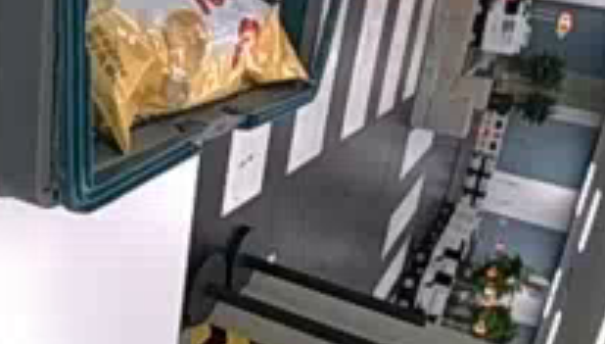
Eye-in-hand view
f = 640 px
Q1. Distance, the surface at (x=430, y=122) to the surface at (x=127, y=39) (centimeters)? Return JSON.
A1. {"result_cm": 654.6}

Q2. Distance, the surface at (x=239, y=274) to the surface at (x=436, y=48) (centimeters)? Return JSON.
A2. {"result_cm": 424.8}

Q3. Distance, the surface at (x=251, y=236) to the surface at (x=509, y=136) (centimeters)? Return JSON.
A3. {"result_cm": 1222.2}

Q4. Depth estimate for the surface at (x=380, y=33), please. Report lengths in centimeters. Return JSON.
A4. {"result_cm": 446.2}

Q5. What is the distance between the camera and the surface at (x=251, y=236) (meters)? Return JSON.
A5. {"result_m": 3.108}

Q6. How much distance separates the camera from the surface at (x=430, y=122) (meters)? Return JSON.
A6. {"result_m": 6.672}

